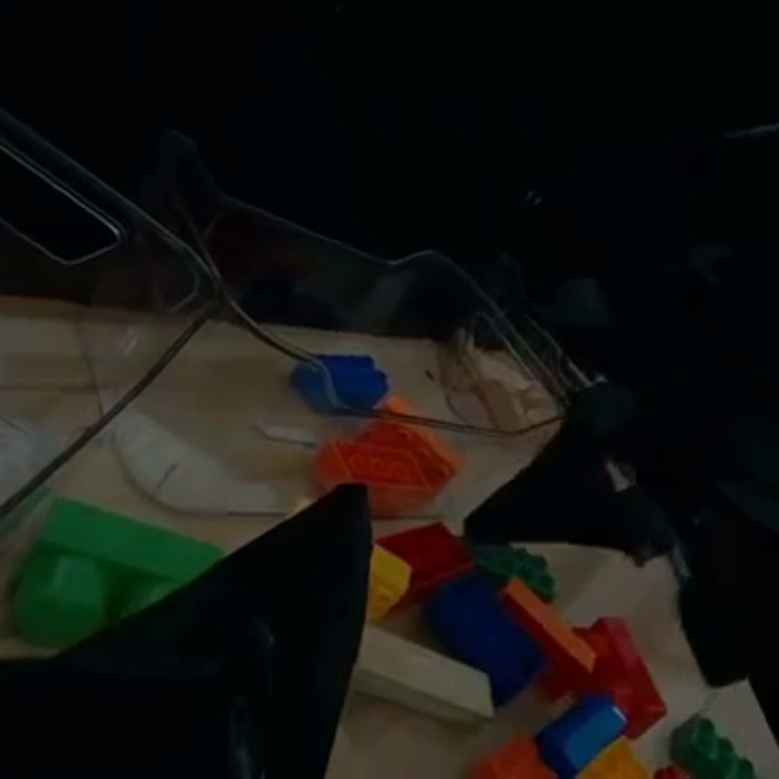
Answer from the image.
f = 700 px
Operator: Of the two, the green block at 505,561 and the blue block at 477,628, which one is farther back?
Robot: the green block
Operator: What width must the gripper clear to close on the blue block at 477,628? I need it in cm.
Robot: about 3.4 centimeters
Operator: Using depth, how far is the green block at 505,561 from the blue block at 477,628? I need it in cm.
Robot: about 6.7 centimeters
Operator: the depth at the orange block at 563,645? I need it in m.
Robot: about 0.373 meters
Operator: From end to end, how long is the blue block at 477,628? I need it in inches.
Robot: about 2.6 inches
